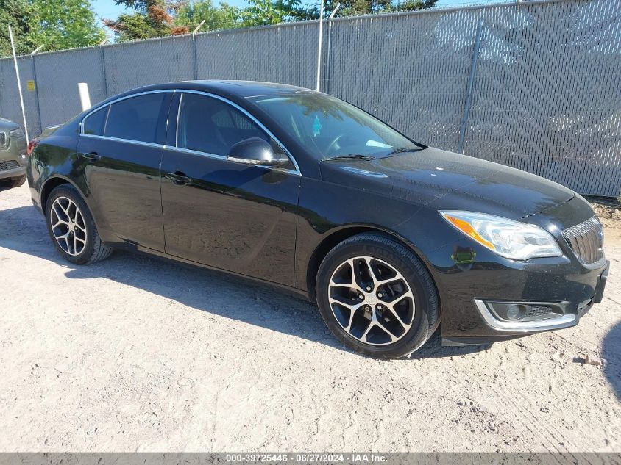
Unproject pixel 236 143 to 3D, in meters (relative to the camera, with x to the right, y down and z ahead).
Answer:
(-0.49, -0.59, 3.17)

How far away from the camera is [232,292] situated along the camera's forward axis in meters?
3.89

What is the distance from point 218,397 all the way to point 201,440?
32 cm

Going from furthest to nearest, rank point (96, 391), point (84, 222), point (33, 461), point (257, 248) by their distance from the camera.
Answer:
point (84, 222), point (257, 248), point (96, 391), point (33, 461)

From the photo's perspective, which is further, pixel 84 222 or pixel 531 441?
pixel 84 222

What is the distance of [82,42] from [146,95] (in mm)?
30713

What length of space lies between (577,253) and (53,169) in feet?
14.3

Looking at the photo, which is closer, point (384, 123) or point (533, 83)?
point (384, 123)

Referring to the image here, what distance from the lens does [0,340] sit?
3139 millimetres

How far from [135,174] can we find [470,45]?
5918 millimetres

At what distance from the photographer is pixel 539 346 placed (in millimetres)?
3091

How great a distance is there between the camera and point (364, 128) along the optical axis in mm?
3907

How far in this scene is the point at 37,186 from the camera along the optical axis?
4.74 metres

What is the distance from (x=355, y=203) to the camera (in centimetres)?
286

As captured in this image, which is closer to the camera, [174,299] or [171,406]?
[171,406]

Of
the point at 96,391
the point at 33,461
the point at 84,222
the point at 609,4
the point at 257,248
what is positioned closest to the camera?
the point at 33,461

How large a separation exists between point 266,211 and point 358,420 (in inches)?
56.4

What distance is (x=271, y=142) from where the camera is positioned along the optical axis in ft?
10.7

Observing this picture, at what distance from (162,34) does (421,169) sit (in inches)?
1358

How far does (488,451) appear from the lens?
2202mm

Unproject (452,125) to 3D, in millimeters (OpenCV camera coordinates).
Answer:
(2307, -1750, 7826)

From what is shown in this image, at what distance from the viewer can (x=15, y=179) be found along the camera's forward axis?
8723 mm

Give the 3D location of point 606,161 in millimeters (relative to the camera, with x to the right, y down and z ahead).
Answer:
(4196, -1001, 6808)
